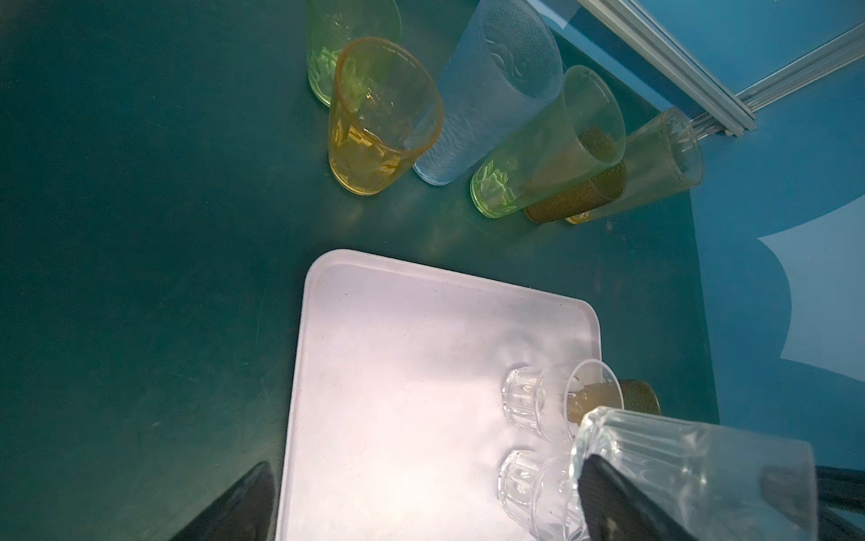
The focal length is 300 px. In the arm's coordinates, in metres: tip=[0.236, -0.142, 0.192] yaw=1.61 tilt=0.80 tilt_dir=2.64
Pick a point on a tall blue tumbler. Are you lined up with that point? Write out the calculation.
Tall blue tumbler: at (500, 81)
Where the gripper would land if lowered vertically: (320, 406)
Offset right in the picture ≈ 0.081 m
Offset up in the picture ≈ 0.209 m
Picture right, in the arm's axes = (cos(yaw), sin(yaw)) = (cos(1.61), sin(1.61)) = (-0.039, 0.999)
Picture up, in the arm's axes = (-sin(yaw), cos(yaw)) = (-0.999, -0.039)
Move = offset right × picture right + offset up × picture up = 0.081 × (-0.039, 0.999) + 0.209 × (-0.999, -0.039) = (-0.212, 0.073) m
Target = tip + move = (0.236, -0.142) + (-0.212, 0.073) = (0.024, -0.069) m
Distance to move = √((-0.212)² + 0.073²) = 0.224 m
Lined up (within 0.02 m)? 0.224 ≥ 0.02, so no
